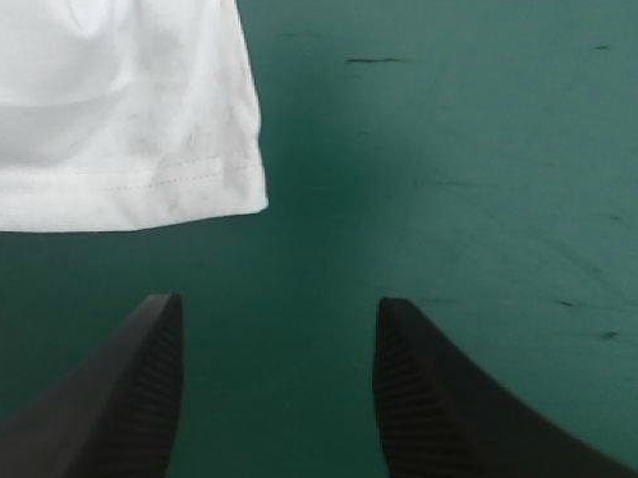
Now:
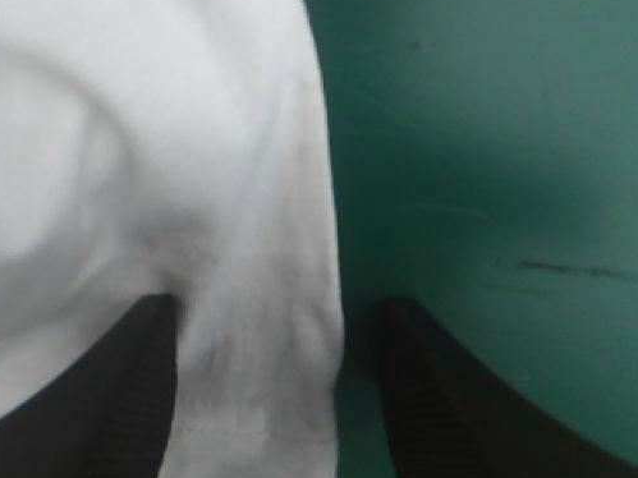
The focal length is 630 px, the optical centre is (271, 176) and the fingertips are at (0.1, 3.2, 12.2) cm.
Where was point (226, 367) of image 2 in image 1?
[198, 141]
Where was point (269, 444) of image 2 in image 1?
[224, 176]
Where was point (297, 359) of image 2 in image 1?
[235, 124]
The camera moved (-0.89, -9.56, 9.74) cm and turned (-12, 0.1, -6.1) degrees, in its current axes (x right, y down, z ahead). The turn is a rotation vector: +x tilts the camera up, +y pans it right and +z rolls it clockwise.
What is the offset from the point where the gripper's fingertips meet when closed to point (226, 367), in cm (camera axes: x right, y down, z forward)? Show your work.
Same point in image 1: (198, 141)
Lens distortion: small
With the camera's turn undone = (198, 141) rotated by (12, -0.1, 6.1) degrees = (206, -3)
Shift in y = -3 - 367 = -370 px
Pixels from centre = -3 - 176 = -179 px
Depth = (focal length × move down - pixels from centre × move ahead) / shift = (630 × (-9.56) - (-179) × 9.74) / (-370) = (-6022.8 - (-1743.46)) / (-370) = -4279.34 / (-370) = 11.6 cm
Right of the camera = (x - centre x) × depth / focal length = (226 - 271) × 11.6 / 630 = -0.8 cm
Down from the camera = (y - centre y) × depth / focal length = (367 - 176) × 11.6 / 630 = 3.5 cm
Offset = (right, down, depth) - fingertips = (-0.8, 3.5, 11.6) - (0.1, 3.2, 12.2) = (-0.9, 0.3, -0.6) cm
If I closed now, would that point be between the fingertips? yes
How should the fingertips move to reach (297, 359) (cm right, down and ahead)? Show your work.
Same point in image 1: (235, 124)
Lens distortion: small
With the camera's turn undone = (235, 124) rotated by (12, -0.1, 6.1) degrees = (246, -17)
Shift in y = -17 - 359 = -376 px
Pixels from centre = -17 - 176 = -193 px
Depth = (focal length × move down - pixels from centre × move ahead) / shift = (630 × (-9.56) - (-193) × 9.74) / (-376) = (-6022.8 - (-1879.82)) / (-376) = -4142.98 / (-376) = 11.0 cm
Right of the camera = (x - centre x) × depth / focal length = (297 - 271) × 11.0 / 630 = 0.5 cm
Down from the camera = (y - centre y) × depth / focal length = (359 - 176) × 11.0 / 630 = 3.2 cm
Offset = (right, down, depth) - fingertips = (0.5, 3.2, 11.0) - (0.1, 3.2, 12.2) = (0.4, 0.0, -1.2) cm
If I closed now, would that point be between the fingertips? yes
